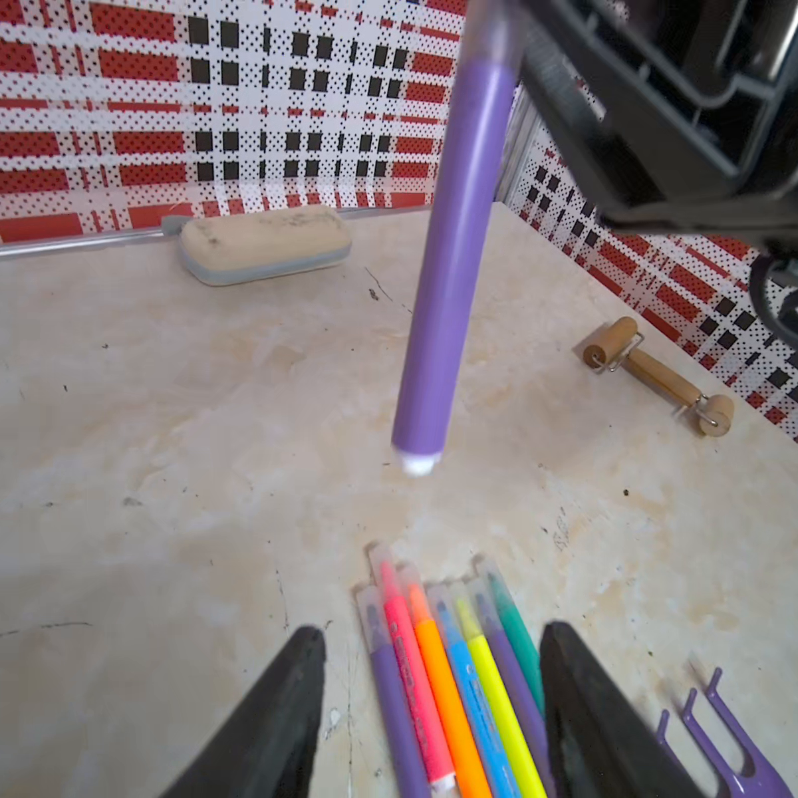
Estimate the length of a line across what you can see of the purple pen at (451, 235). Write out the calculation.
True size ≈ 1.4 cm
Edges: (428, 231), (483, 241)
Apparent size = √((483 - 428)² + (241 - 231)²) = 56 px
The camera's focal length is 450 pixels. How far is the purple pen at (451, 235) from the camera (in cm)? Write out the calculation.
Depth = focal length · true size / apparent size = 450 · 1.4 / 56 = 11.2 cm
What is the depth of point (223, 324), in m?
0.428
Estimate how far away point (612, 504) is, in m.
0.419
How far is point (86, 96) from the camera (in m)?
0.422
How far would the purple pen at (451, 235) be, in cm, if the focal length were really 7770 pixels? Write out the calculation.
Depth = focal length · true size / apparent size = 7770 · 1.4 / 56 = 194.2 cm
